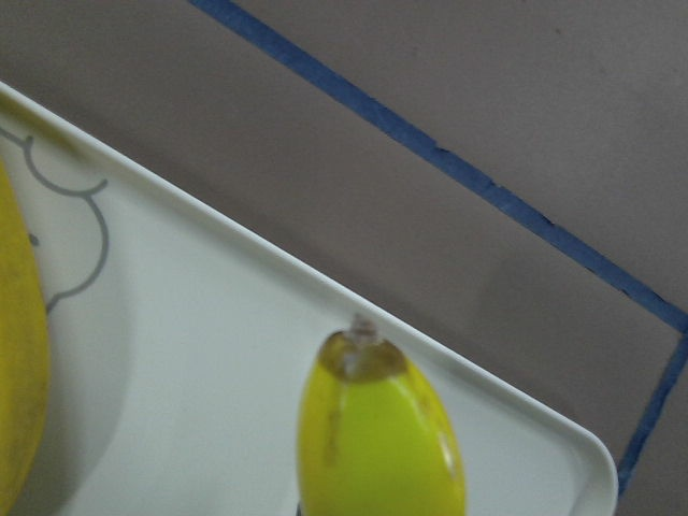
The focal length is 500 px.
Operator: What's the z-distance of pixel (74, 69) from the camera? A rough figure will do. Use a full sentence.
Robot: The camera is separated from pixel (74, 69) by 7 in.
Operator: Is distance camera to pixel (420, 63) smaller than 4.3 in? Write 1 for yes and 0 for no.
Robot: 0
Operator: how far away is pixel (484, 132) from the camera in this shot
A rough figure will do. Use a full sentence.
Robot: The camera is separated from pixel (484, 132) by 9 in.
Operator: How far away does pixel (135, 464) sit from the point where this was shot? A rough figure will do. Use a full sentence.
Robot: In this image, the depth of pixel (135, 464) is roughly 8 in.
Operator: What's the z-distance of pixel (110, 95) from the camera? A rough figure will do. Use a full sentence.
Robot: The distance from the camera to pixel (110, 95) is 8 in.
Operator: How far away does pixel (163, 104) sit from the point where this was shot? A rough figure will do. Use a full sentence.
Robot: Relative to the camera, pixel (163, 104) sits at a depth of 8 in.
